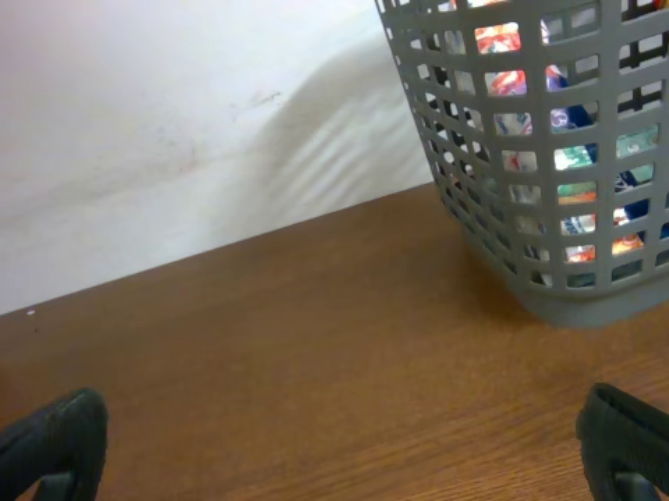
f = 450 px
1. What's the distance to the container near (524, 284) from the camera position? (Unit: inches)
12.7
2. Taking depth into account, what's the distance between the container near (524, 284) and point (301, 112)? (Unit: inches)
14.3
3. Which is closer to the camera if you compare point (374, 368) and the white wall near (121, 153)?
point (374, 368)
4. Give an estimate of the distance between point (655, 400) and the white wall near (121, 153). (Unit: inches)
23.5
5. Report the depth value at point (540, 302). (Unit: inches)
12.9
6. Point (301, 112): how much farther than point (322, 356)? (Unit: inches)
7.3
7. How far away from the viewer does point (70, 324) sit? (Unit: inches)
22.9
